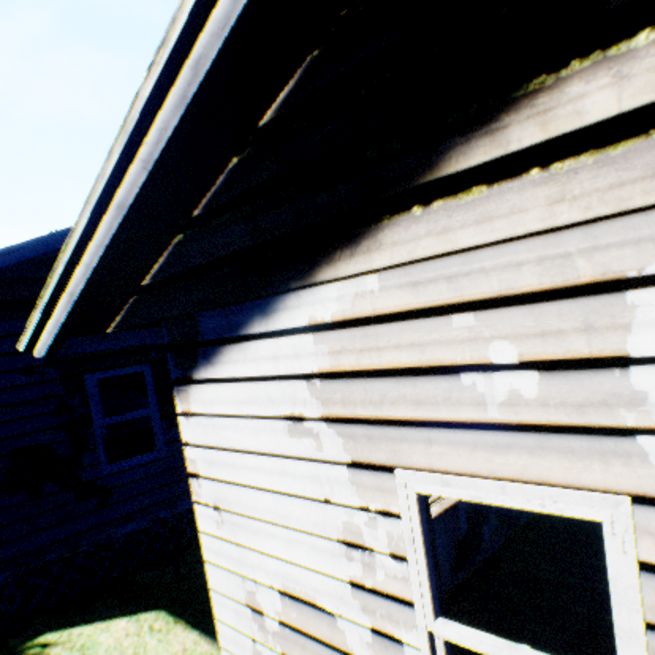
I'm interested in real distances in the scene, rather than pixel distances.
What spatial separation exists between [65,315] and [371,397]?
2486mm

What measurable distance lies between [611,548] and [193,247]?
287 cm

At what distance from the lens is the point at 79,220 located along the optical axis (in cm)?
311

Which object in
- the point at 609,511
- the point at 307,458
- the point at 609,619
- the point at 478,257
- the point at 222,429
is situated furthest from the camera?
the point at 609,619

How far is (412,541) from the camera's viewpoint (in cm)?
232

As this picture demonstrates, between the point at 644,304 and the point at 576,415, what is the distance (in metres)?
0.44

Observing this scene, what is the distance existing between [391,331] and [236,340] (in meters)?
1.25

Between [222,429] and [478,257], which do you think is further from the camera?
[222,429]

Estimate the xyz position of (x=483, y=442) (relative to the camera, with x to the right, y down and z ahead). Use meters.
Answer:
(0.64, 0.47, 2.00)

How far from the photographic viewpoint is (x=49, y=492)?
761cm

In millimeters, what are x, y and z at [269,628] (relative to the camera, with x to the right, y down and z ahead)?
(-383, 2050, 3349)

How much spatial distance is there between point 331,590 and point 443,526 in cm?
325

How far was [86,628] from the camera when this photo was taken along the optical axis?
6720 mm

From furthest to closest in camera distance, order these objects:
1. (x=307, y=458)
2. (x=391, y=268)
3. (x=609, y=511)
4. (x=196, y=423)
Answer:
(x=196, y=423), (x=307, y=458), (x=391, y=268), (x=609, y=511)

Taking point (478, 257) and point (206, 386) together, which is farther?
point (206, 386)

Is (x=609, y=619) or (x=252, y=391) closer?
(x=252, y=391)

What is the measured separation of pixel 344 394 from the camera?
101 inches

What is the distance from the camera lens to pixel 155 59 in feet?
7.48

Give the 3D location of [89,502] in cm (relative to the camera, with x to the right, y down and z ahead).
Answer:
(-362, 271, 795)

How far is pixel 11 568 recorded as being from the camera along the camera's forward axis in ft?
23.6

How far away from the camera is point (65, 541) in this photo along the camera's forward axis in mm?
7667

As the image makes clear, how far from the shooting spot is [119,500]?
8236 mm

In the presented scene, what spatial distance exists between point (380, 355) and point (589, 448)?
989 mm
